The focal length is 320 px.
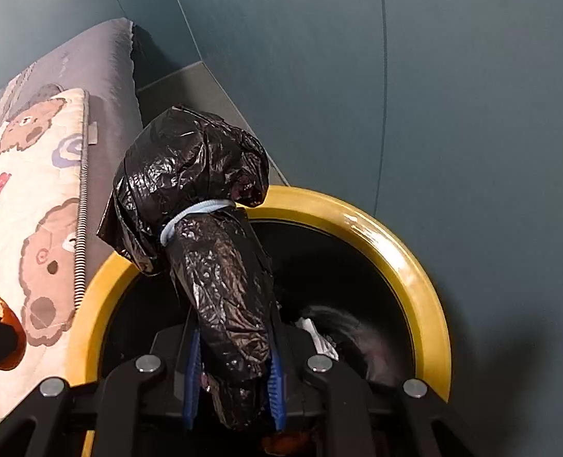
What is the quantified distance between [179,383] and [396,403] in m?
0.056

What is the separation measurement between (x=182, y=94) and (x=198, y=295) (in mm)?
1525

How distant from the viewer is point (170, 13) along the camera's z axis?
50.17 inches

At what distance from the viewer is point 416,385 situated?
7.2 cm

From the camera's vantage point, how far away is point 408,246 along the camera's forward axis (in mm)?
384

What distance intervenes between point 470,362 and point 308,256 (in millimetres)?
252

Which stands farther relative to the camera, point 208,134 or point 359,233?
point 359,233

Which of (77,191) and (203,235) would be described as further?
(77,191)

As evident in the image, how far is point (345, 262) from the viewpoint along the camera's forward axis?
0.248 meters

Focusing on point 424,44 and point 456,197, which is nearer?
point 424,44

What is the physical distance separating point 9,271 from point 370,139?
48.4 centimetres

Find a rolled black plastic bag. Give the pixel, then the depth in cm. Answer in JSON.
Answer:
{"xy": [200, 218], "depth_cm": 10.4}

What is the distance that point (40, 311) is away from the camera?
0.814 feet

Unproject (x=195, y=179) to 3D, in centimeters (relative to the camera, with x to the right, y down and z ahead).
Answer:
(-2.9, -1.7, 10.5)

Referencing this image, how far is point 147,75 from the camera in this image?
1.480 metres

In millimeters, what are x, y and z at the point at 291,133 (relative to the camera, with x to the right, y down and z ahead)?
(26, -208, 677)

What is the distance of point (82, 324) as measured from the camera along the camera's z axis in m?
0.206

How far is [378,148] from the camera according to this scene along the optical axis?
1.175ft
